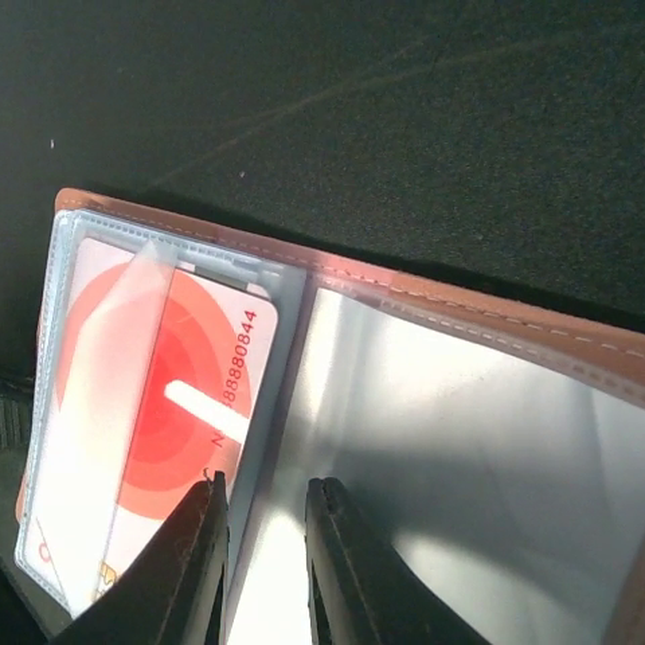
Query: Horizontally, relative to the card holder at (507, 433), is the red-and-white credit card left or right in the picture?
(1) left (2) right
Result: 1
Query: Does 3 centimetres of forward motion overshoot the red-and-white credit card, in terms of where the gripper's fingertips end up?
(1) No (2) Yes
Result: 2
